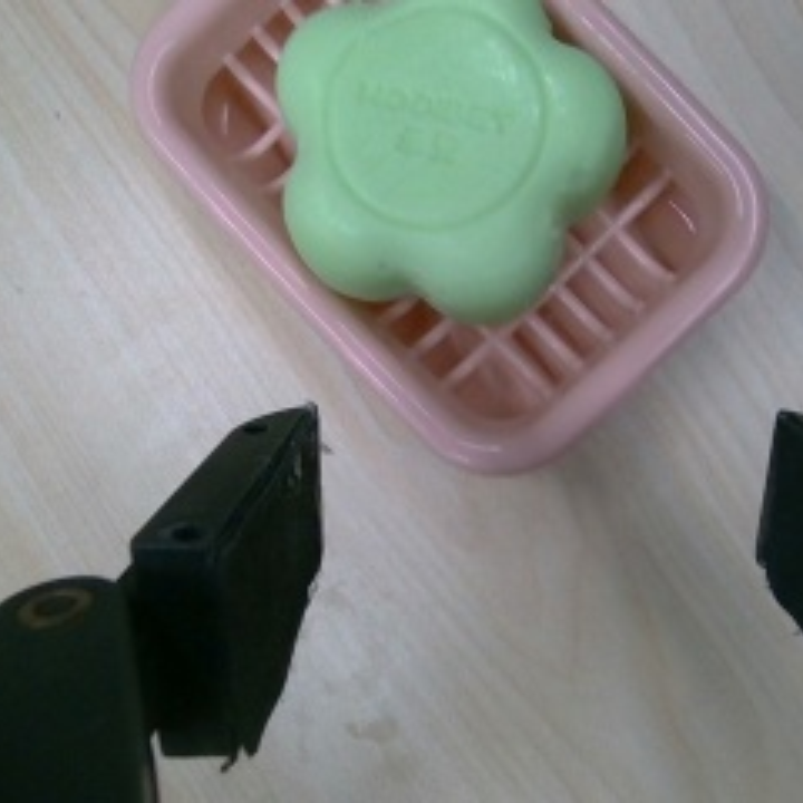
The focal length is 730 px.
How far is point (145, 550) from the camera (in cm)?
6.5
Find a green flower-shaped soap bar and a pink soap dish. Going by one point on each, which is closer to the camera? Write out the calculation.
Green flower-shaped soap bar: pixel (453, 115), depth ≈ 12.5 cm
Pink soap dish: pixel (500, 393), depth ≈ 16.1 cm
Comparison: 12.5 < 16.1
Answer: green flower-shaped soap bar
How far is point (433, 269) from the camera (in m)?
0.128
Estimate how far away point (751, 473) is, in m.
0.169
